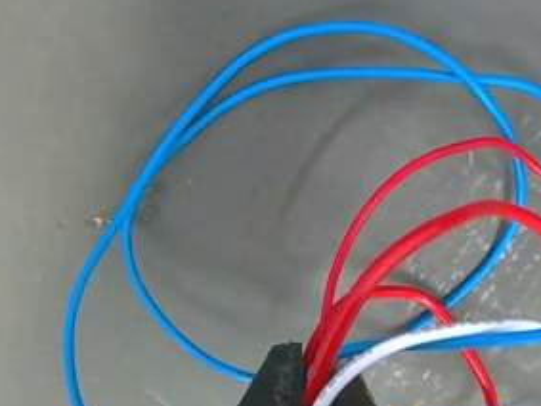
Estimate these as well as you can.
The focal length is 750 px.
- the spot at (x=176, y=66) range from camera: 15.1 cm
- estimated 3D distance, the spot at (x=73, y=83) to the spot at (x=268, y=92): 3.9 cm
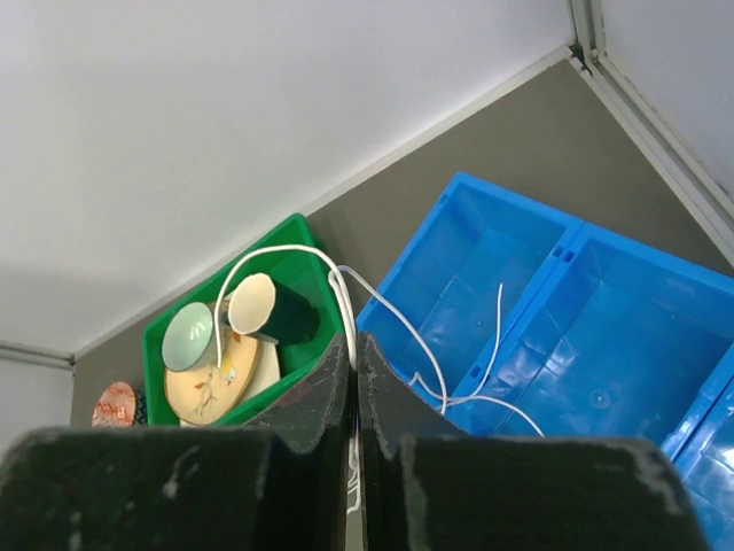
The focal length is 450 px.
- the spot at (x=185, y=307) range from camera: 74.9 cm
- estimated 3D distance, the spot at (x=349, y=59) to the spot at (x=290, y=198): 26.0 cm
